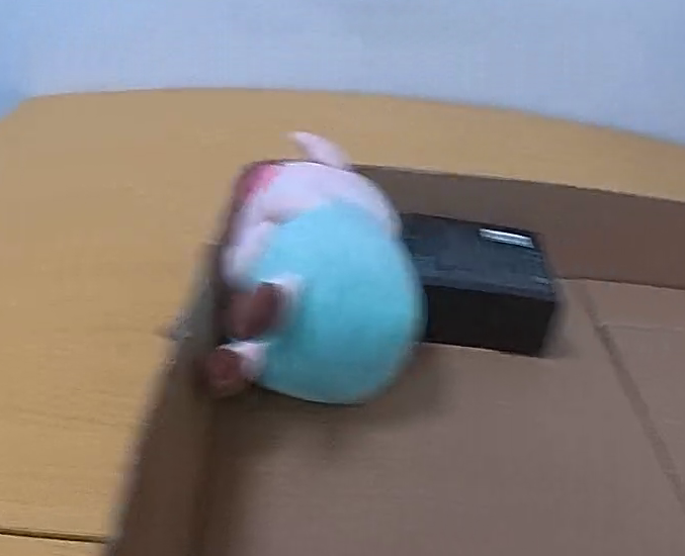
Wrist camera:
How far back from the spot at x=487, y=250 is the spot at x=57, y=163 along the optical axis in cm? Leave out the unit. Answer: 25.2
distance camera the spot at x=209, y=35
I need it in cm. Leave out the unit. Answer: 91.6
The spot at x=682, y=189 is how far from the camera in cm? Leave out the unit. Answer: 76.7
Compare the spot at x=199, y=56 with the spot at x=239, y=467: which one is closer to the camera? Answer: spot at x=239, y=467
